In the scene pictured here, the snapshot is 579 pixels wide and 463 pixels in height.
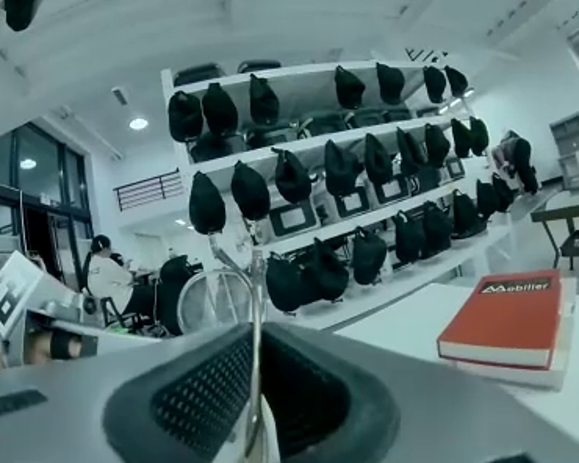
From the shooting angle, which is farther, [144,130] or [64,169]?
[144,130]

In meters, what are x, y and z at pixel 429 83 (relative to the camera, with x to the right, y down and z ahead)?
(0.935, -0.922, 1.250)

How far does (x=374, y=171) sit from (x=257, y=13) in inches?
66.62

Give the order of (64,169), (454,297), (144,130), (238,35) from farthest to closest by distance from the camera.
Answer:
(144,130) > (64,169) > (238,35) > (454,297)

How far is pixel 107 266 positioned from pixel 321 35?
2971 mm

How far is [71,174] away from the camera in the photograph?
13.392 ft

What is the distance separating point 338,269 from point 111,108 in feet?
18.01

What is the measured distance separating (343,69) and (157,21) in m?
1.46

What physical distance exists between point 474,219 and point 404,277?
52.1cm

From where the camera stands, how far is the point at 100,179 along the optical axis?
4.88 metres

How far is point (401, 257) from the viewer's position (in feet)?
3.70

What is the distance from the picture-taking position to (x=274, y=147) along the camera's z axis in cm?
99.2

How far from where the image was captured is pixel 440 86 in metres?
1.22

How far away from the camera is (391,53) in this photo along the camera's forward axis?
1.87 m

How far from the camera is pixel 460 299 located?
555 millimetres

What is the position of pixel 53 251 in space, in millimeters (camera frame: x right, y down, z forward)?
(-4272, 502, 3141)

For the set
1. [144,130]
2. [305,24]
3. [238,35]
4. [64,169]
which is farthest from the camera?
[144,130]

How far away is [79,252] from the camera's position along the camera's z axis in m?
3.87

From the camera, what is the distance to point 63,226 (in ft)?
11.74

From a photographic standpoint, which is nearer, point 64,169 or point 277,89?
point 277,89

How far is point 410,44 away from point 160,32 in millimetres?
2614

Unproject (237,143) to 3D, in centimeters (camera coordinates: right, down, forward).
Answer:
(-26.0, -44.2, 110.7)

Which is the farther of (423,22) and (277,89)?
(423,22)
